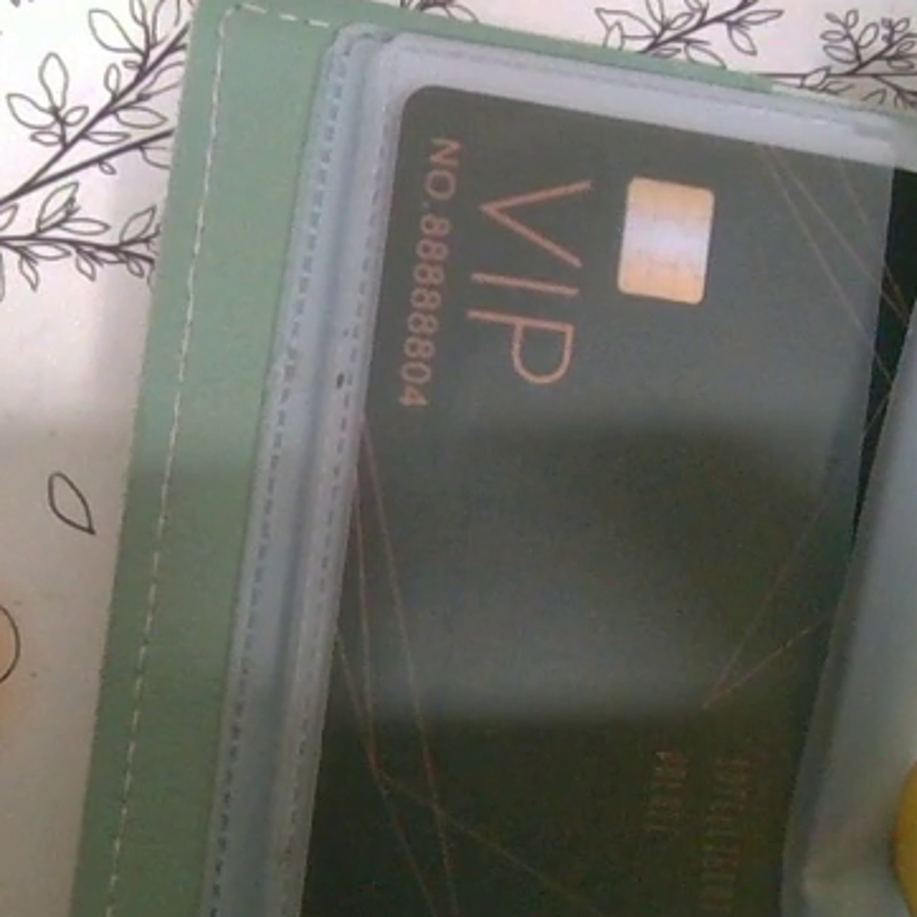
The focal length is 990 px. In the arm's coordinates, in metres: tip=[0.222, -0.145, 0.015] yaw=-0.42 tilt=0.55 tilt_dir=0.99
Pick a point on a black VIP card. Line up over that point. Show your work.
Black VIP card: pixel (586, 599)
Spot straight below the gripper: (410, 808)
Offset right in the picture: about 0.017 m
Offset up in the picture: about 0.020 m
Picture right, in the arm's axes = (cos(yaw), sin(yaw)) = (cos(-0.42), sin(-0.42)) = (0.913, -0.408)
Picture up, in the arm's axes = (-sin(yaw), cos(yaw)) = (0.408, 0.913)
Move = offset right * picture right + offset up * picture up = 0.017 * (0.913, -0.408) + 0.020 * (0.408, 0.913) = (0.024, 0.011) m
Goal = tip + move = (0.222, -0.145) + (0.024, 0.011) = (0.246, -0.134) m
Length of the move = sqrt(0.024^2 + 0.011^2) = 0.026 m
Lined up already (within 0.02 m)? 0.026 >= 0.02, so no
